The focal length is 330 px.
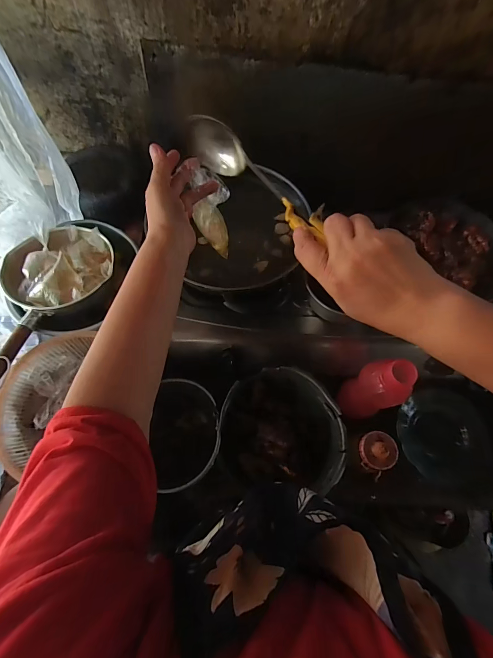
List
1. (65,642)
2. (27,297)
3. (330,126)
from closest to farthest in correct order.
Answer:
(65,642)
(27,297)
(330,126)

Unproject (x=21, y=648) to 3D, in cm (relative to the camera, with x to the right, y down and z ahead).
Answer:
(-10.5, 14.9, 15.4)

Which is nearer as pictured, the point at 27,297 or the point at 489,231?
the point at 27,297

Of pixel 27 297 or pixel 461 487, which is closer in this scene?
pixel 27 297

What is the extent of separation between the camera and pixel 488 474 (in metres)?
0.646

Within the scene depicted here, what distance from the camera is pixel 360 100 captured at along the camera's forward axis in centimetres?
64.1

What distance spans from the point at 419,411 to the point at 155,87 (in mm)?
838

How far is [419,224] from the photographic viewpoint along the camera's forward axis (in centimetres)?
67.3

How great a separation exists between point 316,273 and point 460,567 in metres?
1.475

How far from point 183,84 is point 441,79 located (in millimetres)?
473

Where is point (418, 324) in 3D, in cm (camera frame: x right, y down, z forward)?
(13.8, -0.3, 26.3)

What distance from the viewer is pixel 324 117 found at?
68.1 centimetres

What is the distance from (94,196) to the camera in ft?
2.322

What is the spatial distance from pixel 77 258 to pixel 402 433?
0.691 m

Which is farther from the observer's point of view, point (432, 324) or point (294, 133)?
point (294, 133)

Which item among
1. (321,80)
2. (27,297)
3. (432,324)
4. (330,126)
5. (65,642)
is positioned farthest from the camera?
(330,126)

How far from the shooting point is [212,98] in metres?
0.664

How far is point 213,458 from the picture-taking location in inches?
22.32

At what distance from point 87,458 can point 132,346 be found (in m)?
0.117

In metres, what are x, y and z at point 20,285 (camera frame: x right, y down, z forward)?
(-0.371, -0.072, 0.541)

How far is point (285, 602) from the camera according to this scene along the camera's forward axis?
231mm

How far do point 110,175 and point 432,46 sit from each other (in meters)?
0.651

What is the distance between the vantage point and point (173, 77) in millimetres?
641
